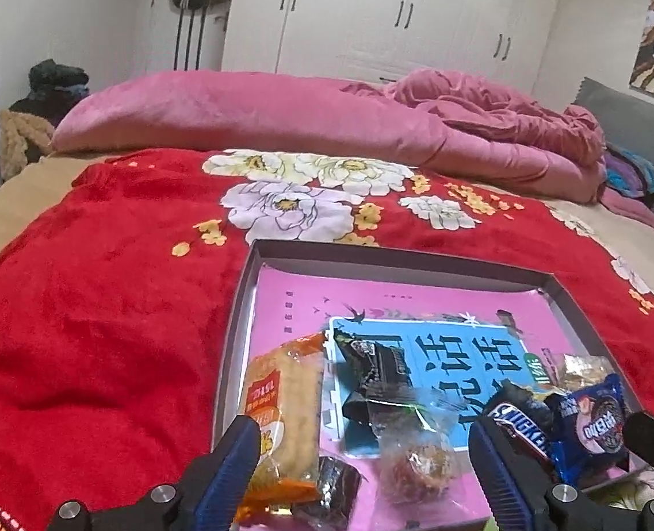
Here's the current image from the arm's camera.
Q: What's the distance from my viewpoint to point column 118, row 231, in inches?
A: About 12.7 in
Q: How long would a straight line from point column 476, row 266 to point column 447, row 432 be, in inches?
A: About 8.0 in
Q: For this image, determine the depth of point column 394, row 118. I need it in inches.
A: About 25.9 in
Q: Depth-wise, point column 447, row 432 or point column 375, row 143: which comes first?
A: Point column 447, row 432
